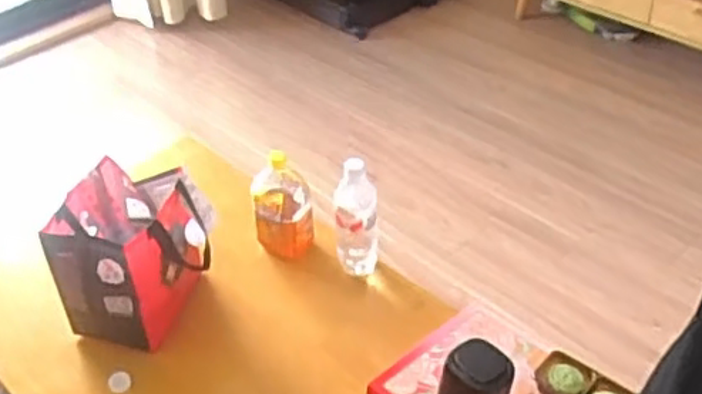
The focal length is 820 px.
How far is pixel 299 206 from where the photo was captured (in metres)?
1.348

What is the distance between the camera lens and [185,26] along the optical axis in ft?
8.799

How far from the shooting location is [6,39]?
2.277m

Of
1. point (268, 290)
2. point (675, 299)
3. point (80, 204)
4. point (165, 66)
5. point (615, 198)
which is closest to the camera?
point (80, 204)

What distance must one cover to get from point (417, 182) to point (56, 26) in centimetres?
117.8

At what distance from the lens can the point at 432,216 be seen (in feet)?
6.593

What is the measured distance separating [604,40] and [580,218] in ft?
2.539

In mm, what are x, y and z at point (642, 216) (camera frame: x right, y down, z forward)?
(708, 46, 2030)

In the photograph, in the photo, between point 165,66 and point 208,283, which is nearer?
point 208,283

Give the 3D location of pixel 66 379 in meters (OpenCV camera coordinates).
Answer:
(-0.440, 0.280, 1.271)

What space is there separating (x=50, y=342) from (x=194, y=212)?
339mm

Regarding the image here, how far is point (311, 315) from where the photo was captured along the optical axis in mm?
1360

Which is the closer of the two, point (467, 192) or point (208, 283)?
point (208, 283)

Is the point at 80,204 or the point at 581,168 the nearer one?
the point at 80,204

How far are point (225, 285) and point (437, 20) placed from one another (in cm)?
159.5

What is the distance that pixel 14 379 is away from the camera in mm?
1290

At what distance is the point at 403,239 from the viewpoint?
1.931m

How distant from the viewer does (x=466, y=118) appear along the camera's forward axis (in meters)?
2.374

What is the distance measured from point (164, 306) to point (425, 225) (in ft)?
2.830

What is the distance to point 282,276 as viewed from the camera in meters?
1.372

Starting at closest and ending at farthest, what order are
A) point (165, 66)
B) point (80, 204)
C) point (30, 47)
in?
point (80, 204) < point (30, 47) < point (165, 66)

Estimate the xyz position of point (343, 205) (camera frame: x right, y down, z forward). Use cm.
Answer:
(-1.2, 1.2, 127.4)

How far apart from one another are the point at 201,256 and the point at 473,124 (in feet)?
4.165
